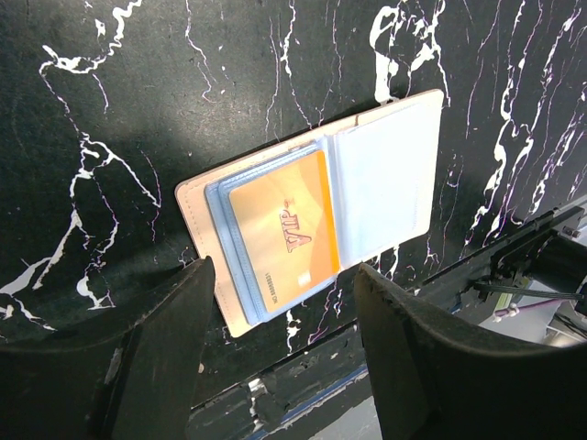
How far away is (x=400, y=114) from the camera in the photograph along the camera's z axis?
197 millimetres

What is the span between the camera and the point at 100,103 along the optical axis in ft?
0.418

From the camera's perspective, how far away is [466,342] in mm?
69

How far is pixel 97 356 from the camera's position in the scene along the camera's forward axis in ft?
0.197

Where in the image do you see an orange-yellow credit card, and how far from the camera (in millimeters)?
(282, 229), 190 millimeters

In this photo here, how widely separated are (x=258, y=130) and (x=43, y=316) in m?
0.122

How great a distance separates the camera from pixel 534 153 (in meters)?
0.335

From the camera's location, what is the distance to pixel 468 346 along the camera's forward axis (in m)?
0.064

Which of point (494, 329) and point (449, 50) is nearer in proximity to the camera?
point (449, 50)

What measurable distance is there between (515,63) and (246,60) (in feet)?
0.709

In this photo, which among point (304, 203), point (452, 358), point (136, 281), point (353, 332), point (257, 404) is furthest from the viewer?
point (353, 332)

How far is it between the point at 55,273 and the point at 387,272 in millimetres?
222

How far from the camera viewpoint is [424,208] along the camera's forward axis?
0.247 m

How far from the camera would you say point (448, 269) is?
34.2 centimetres

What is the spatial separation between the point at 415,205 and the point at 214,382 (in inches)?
6.85

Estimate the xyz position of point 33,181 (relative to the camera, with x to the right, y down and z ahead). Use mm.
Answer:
(-90, -15, 126)

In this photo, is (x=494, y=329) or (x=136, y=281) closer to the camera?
(x=136, y=281)

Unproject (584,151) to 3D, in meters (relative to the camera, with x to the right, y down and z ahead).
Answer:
(0.337, -0.080, 0.403)
